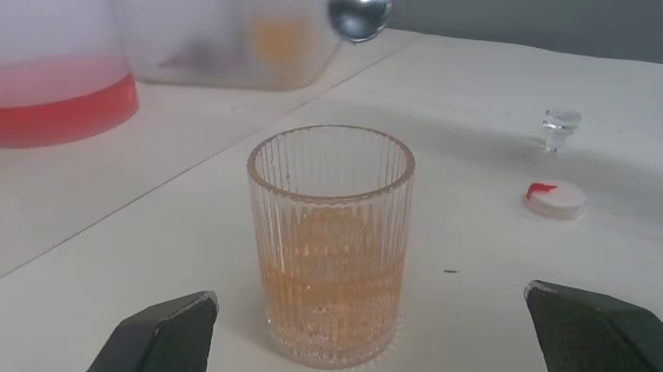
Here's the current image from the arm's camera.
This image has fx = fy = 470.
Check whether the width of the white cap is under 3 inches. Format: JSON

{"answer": true}

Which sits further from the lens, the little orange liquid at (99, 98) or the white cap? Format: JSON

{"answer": "little orange liquid"}

